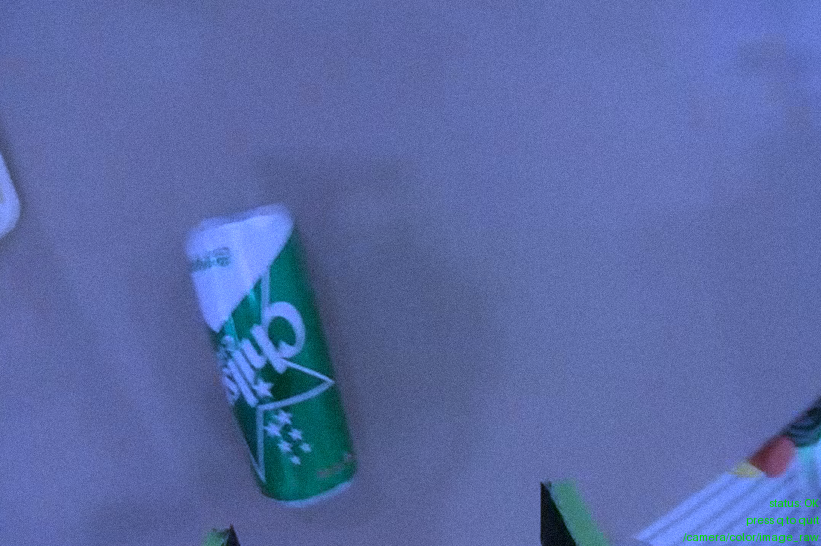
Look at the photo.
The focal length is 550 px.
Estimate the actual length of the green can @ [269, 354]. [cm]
Lengthwise, the green can @ [269, 354] comes in at around 13.3 cm.
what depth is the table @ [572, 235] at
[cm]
The table @ [572, 235] appears at a camera distance of 28.8 cm.
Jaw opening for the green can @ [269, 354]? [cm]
To grasp the green can @ [269, 354], the gripper must open about 5.0 cm.
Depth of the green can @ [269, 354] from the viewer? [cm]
Seen from the camera, the green can @ [269, 354] lies at a depth of 22.6 cm.
